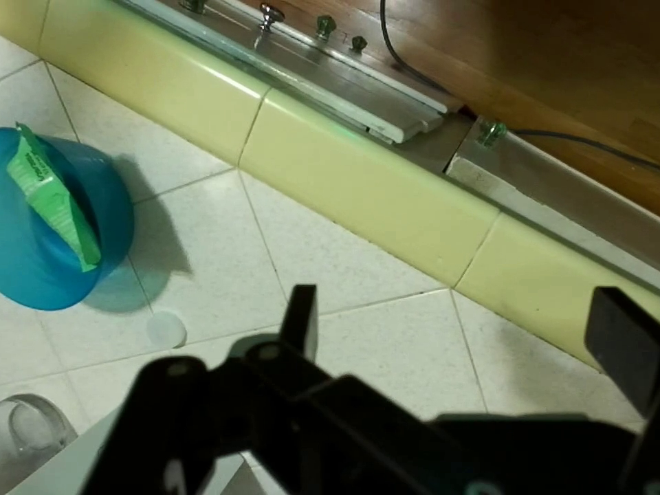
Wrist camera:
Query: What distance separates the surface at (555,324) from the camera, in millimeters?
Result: 288 mm
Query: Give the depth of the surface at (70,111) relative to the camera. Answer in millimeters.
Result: 350 mm
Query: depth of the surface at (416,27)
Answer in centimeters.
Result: 107.8 cm
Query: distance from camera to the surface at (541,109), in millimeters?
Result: 1049 mm
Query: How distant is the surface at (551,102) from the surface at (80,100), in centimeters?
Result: 96.0 cm
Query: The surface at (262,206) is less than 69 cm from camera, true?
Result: yes
